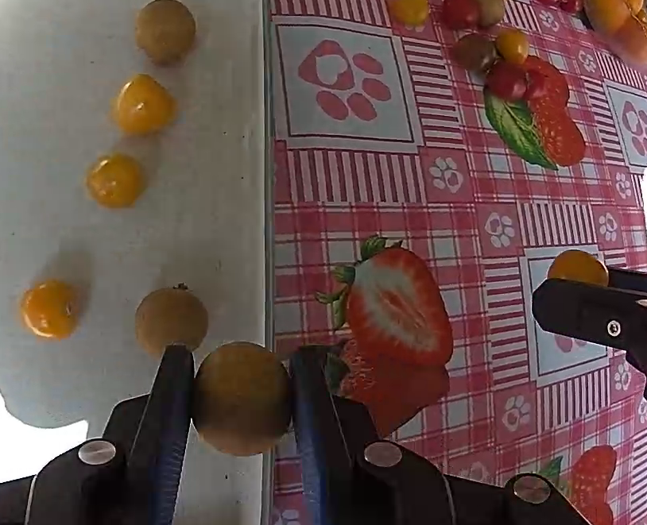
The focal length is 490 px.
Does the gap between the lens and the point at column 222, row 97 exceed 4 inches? yes
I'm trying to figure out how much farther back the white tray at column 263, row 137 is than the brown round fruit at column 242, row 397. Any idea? 2.6 inches
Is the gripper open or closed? Closed around a brown round fruit
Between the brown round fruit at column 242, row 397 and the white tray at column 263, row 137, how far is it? 4.0 inches
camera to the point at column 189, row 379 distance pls 4.2 inches
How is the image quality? The image is fairly clear and well lit, though slightly soft, with a bright glare at the lower left.
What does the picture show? A black gripper holds a brown round fruit near a pale tray with small yellow and brown fruits, beside a red-and-white patterned cloth with strawberry and paw prints.
